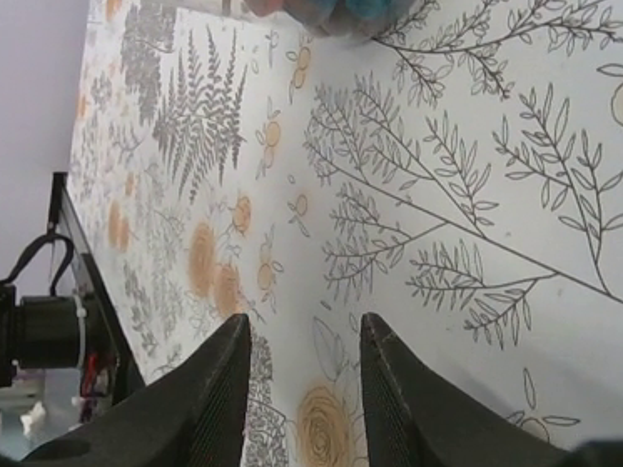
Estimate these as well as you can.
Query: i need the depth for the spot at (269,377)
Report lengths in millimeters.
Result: About 270 mm.
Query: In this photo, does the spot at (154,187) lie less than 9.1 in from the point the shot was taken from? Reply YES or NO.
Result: NO
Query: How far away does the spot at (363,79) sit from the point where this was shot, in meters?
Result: I'd estimate 0.222 m.
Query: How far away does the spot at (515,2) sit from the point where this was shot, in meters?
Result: The camera is 0.163 m from the spot at (515,2).
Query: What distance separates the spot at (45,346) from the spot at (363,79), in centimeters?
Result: ~41.2 cm
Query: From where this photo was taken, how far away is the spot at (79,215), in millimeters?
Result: It's 683 mm away.
